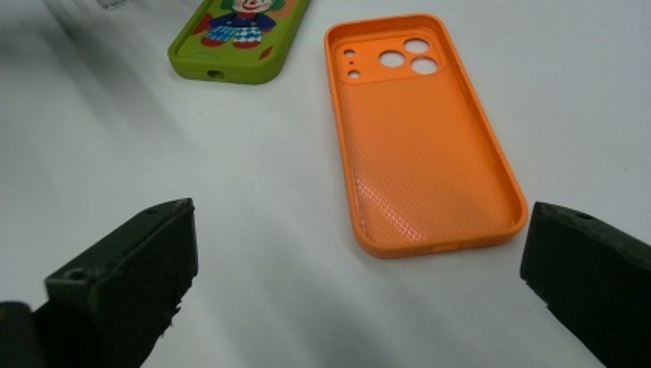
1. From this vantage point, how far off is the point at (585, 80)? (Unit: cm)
18.9 cm
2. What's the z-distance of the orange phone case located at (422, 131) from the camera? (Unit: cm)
17.7 cm
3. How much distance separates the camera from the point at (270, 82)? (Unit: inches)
8.3 in
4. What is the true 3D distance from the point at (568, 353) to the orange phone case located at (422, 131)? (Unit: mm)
112 mm
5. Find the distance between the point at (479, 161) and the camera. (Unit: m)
0.163 m
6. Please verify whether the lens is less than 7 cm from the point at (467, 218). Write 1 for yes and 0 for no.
0
